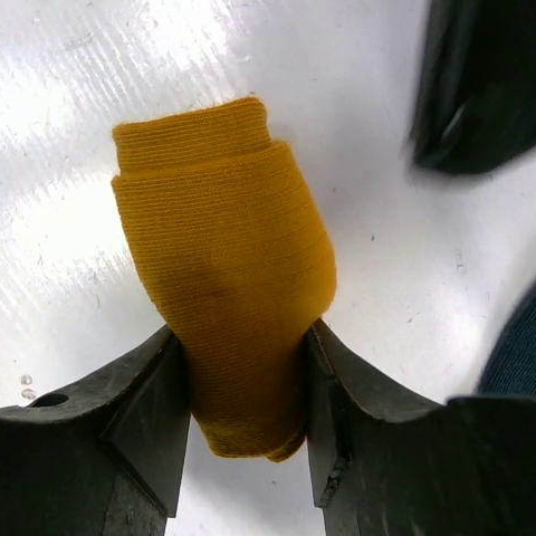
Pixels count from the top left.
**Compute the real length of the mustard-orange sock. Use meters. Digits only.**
0.091

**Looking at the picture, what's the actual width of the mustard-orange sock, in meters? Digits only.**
0.049

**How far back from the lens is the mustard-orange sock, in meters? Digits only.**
0.102

